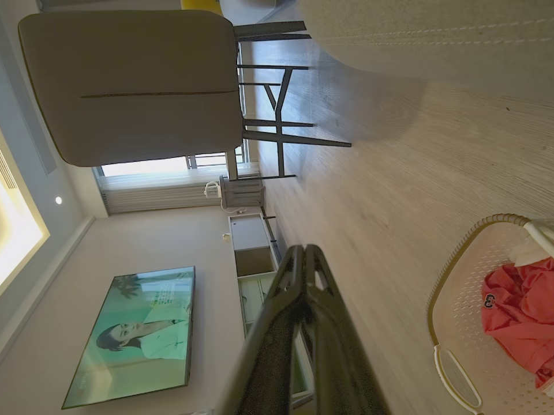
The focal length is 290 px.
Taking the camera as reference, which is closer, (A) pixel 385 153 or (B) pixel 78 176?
(A) pixel 385 153

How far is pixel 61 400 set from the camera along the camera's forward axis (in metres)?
1.868

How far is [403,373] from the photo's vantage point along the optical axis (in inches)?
34.30

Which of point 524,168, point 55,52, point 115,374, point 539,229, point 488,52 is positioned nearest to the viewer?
point 488,52

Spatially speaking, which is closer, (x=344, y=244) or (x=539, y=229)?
(x=539, y=229)

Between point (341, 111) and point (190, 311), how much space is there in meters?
1.924

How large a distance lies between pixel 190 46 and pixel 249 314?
1659 millimetres

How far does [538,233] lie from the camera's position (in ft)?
0.898

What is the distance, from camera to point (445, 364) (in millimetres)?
443

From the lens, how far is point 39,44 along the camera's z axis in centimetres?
70.7

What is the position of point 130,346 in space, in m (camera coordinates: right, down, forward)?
(-1.027, 0.978, 2.083)

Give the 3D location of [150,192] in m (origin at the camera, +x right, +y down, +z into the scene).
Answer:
(-1.524, -0.183, 3.592)

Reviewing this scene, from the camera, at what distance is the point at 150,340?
6.909 ft

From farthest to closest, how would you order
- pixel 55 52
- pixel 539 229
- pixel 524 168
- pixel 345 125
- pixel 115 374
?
pixel 115 374 > pixel 345 125 > pixel 55 52 > pixel 524 168 > pixel 539 229

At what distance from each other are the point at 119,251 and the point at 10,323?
1000mm

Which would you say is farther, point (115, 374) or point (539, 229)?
point (115, 374)

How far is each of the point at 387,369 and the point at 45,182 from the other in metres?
3.570

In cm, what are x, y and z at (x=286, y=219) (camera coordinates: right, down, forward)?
(8.3, 10.0, 236.8)

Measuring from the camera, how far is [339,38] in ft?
1.085

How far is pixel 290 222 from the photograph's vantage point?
2255 millimetres

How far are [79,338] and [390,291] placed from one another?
2413 mm

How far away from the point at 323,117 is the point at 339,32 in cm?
106.6

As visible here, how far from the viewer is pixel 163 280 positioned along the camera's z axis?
8.572 ft
